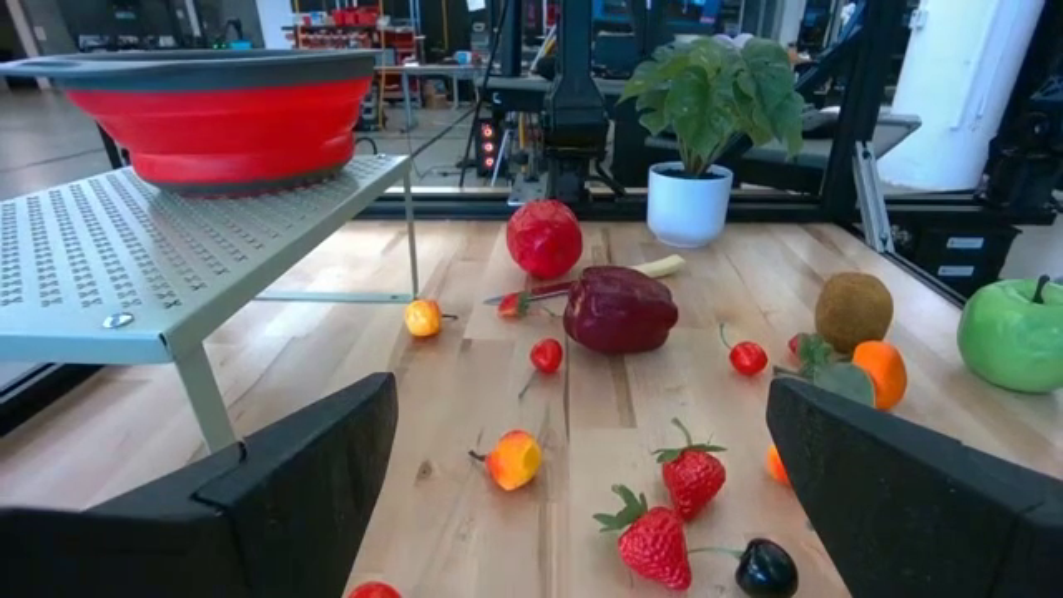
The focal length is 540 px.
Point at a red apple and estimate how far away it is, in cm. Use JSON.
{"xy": [543, 238], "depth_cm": 53.2}
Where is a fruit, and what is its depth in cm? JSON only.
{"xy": [515, 460], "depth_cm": 29.3}
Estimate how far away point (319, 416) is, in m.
0.084
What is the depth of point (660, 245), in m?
0.665
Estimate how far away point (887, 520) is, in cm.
7.6
